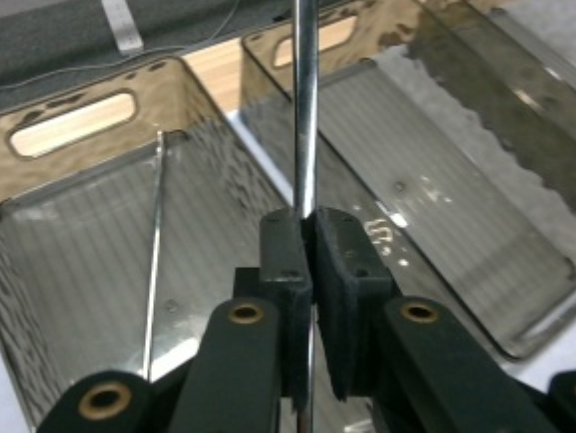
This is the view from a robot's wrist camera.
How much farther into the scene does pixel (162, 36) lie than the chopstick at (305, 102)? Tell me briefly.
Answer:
1.244 m farther.
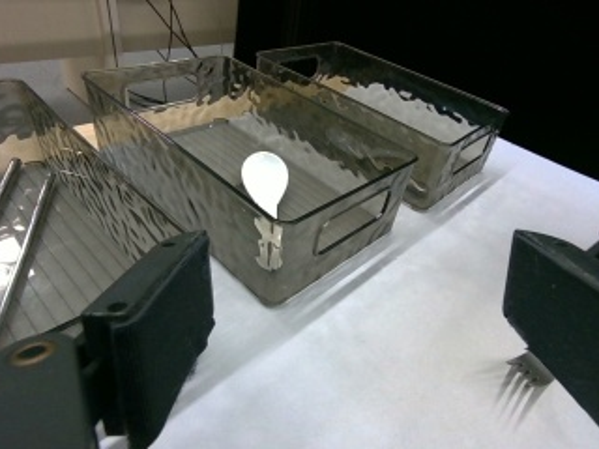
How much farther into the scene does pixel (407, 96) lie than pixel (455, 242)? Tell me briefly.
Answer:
0.153 m farther.
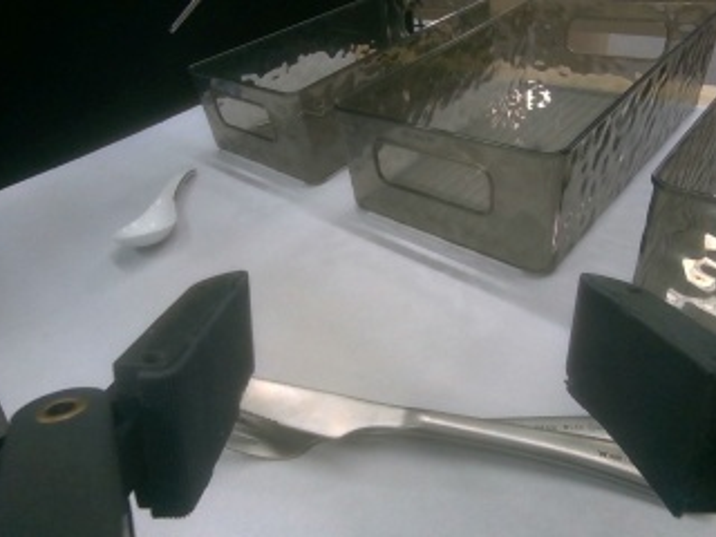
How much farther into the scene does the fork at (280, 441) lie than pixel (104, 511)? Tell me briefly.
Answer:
0.170 m farther.
